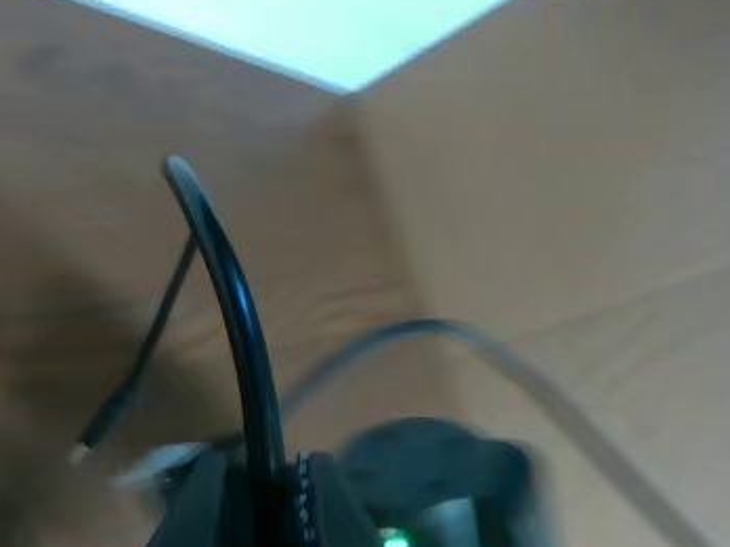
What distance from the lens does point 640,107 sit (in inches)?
32.64

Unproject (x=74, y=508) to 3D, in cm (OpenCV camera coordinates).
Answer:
(-18.5, 15.0, 41.7)

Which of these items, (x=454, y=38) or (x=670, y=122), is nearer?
(x=670, y=122)

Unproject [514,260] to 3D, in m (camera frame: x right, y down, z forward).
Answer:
(0.186, -0.017, 0.902)

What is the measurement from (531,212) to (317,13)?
0.362 metres

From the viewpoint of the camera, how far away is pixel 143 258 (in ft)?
1.783

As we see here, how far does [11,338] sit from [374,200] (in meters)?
0.600

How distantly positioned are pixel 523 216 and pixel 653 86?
0.206m

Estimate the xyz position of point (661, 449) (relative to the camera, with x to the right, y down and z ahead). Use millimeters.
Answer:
(333, 200, 834)

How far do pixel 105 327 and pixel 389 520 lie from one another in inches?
13.29

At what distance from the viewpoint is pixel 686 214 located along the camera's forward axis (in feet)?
2.676

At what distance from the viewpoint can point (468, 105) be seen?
0.922m

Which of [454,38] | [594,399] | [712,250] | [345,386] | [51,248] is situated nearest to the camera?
[51,248]

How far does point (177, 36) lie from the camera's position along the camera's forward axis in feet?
2.289

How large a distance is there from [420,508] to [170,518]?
0.157 meters

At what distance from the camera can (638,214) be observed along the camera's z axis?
2.747 feet

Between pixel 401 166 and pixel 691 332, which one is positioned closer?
pixel 691 332

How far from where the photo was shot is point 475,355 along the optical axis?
0.927 metres

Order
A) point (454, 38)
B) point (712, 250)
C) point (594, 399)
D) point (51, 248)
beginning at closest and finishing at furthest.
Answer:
point (51, 248) < point (712, 250) < point (594, 399) < point (454, 38)

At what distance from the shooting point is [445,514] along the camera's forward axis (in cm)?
21.7

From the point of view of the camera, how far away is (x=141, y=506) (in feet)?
1.512

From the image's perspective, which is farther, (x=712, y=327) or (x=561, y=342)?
(x=561, y=342)

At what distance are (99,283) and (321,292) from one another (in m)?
0.297
